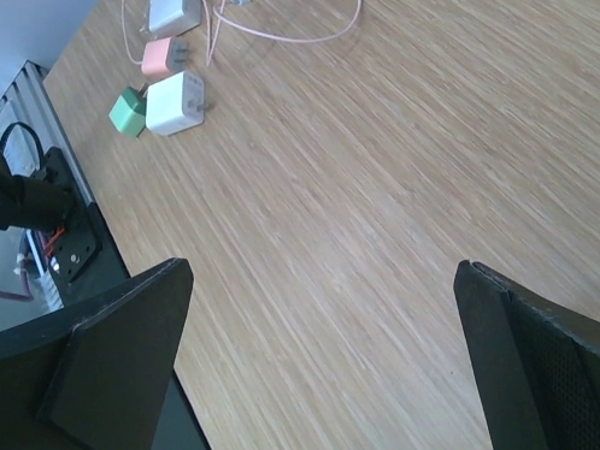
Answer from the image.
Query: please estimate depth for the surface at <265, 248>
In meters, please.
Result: 0.433
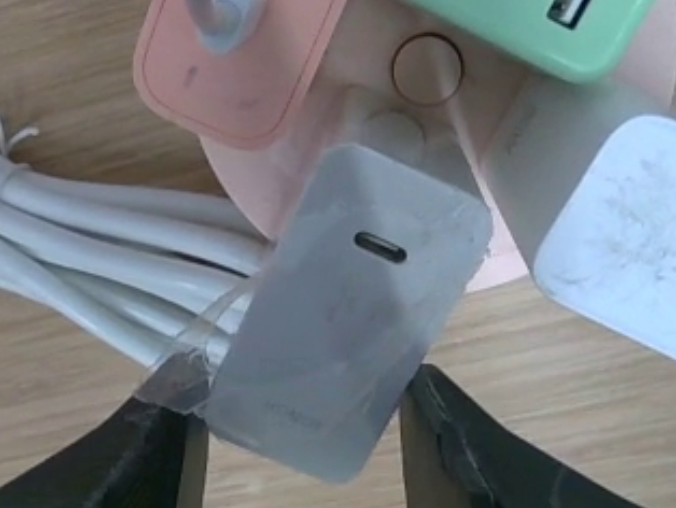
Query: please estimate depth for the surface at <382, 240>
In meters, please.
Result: 0.127
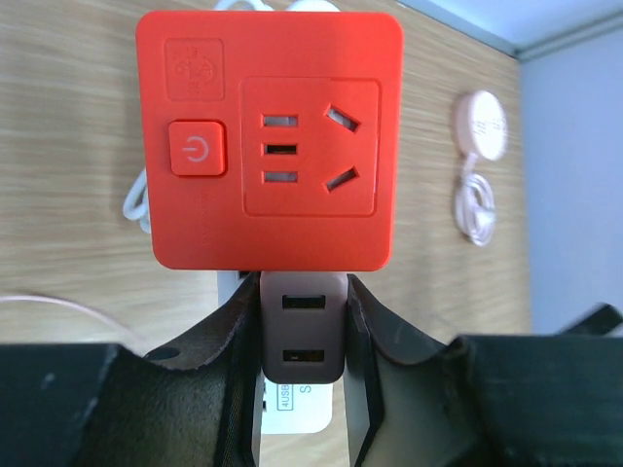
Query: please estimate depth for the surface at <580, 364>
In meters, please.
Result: 0.033
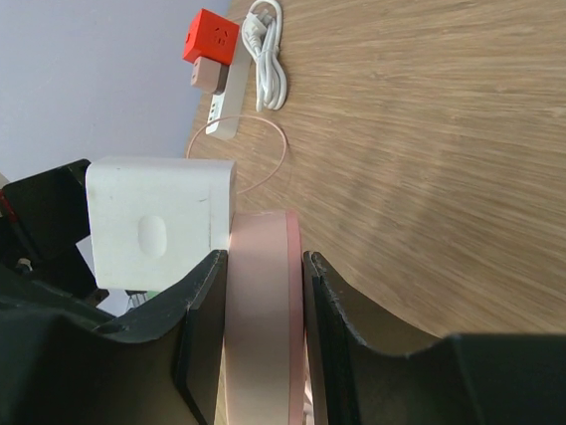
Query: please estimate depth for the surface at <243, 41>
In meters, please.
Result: 0.527
